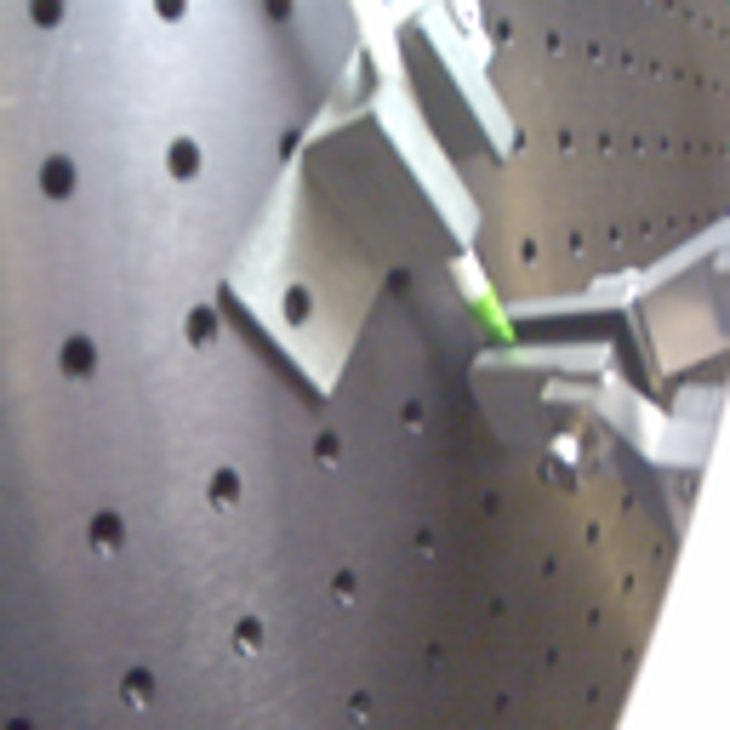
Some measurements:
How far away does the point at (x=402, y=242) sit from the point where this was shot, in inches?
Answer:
That's 5.0 inches.
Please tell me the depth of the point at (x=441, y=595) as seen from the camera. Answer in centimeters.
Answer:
The depth is 15.6 centimeters.
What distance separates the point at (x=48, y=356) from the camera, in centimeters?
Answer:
Around 9.7 centimeters.
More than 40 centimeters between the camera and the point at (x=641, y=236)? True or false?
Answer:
false
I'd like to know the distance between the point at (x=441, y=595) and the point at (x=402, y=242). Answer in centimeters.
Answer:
Around 7.3 centimeters.
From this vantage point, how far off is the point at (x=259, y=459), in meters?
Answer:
0.123 meters or so.
